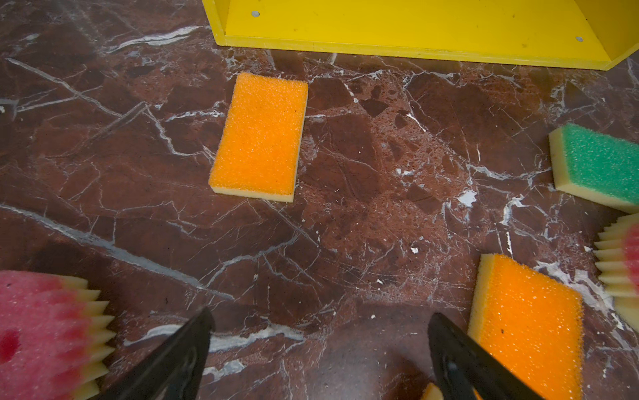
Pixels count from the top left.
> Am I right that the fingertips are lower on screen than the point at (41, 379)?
No.
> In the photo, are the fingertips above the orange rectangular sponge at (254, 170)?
No.
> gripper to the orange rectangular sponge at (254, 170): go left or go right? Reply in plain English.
The side of the gripper that the orange rectangular sponge at (254, 170) is on is the left.
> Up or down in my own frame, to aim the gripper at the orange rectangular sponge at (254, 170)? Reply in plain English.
In the gripper frame, pointing straight at the orange rectangular sponge at (254, 170) requires the gripper to move up.
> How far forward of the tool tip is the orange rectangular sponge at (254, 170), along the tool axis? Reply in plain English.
Counting only the direction the gripper points, the orange rectangular sponge at (254, 170) is ahead of the jaw tips by 0.117 m.
